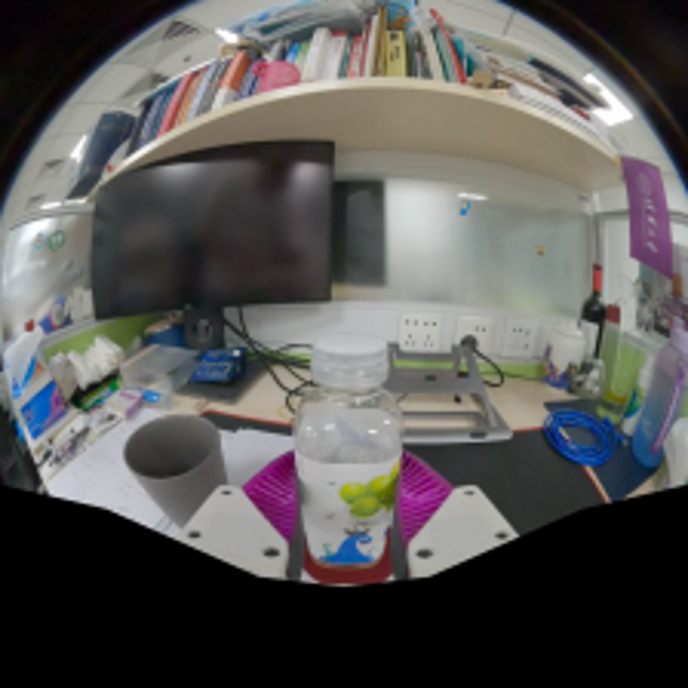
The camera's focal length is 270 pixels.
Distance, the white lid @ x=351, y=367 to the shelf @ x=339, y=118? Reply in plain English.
Measured point to point, the white lid @ x=351, y=367 and the shelf @ x=339, y=118 are 41.7 centimetres apart.
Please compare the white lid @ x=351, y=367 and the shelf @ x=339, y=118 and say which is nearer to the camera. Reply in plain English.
Checking the white lid @ x=351, y=367 against the shelf @ x=339, y=118, the one with less depth is the white lid.
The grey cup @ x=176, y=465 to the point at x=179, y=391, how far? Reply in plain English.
The grey cup @ x=176, y=465 and the point at x=179, y=391 sit about 28.3 centimetres from each other.
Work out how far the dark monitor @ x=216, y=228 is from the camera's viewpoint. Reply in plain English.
The estimated depth of the dark monitor @ x=216, y=228 from the camera is 41.6 centimetres.
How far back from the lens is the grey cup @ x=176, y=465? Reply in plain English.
The grey cup @ x=176, y=465 appears at a camera distance of 19.1 centimetres.
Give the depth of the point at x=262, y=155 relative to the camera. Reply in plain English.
From the viewpoint of this photo, the point at x=262, y=155 is 38.4 centimetres away.
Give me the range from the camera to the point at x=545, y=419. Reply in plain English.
The camera is separated from the point at x=545, y=419 by 34.2 centimetres.
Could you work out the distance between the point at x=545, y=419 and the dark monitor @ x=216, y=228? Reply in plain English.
The distance separating the point at x=545, y=419 and the dark monitor @ x=216, y=228 is roughly 66.6 centimetres.
